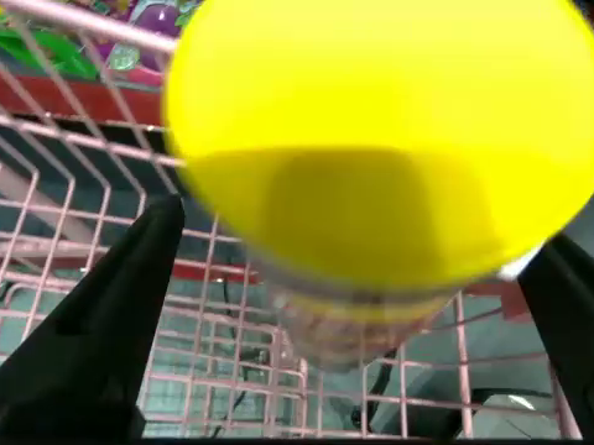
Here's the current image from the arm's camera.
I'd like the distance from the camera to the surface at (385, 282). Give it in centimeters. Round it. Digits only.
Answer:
6
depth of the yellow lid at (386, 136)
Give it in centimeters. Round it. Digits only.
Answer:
6
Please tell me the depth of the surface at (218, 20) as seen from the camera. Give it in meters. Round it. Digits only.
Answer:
0.07
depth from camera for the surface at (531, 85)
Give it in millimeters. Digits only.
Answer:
62
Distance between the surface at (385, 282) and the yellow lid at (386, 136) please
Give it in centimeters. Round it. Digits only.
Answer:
2
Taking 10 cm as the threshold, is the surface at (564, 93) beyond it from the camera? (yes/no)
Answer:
No
